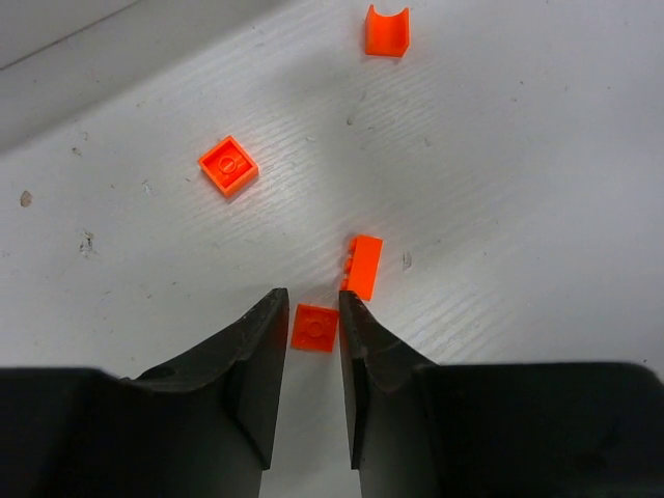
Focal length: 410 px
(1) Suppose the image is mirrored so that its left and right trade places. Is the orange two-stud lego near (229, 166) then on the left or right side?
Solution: right
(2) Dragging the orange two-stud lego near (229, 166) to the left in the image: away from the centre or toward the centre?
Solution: away from the centre
